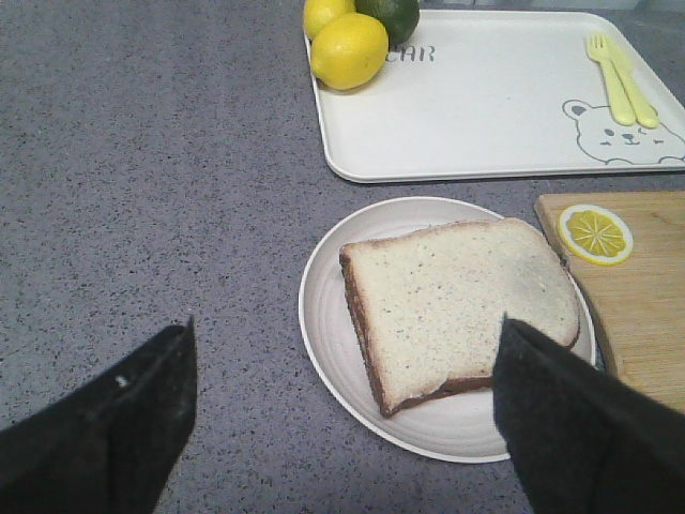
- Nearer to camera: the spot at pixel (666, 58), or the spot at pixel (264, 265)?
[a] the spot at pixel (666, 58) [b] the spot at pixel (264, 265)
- [b] the spot at pixel (264, 265)
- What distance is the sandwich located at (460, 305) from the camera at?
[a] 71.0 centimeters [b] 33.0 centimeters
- [b] 33.0 centimeters
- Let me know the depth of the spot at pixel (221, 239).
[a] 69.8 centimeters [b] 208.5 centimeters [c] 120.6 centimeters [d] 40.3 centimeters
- [d] 40.3 centimeters
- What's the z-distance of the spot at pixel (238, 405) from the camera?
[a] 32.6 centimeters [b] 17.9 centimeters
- [a] 32.6 centimeters
